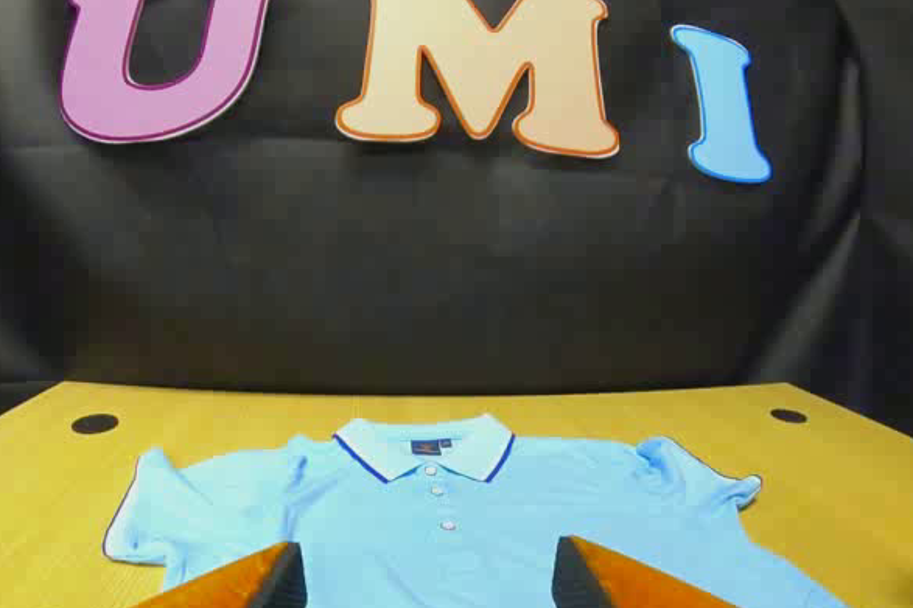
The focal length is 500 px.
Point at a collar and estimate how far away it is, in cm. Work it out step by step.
Location: (481, 437)
Edge pixels: (342, 447), (510, 447)
Span in the image = 510 - 342 = 168 px
True span: about 14.9 cm
Distance = focal length * true span / span in the image = 500 * 14.9 / 168 = 44.3 cm
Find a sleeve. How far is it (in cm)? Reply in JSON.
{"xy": [198, 515], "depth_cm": 30.6}
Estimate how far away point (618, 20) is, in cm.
48.2
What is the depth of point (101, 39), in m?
0.39
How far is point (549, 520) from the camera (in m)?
0.33
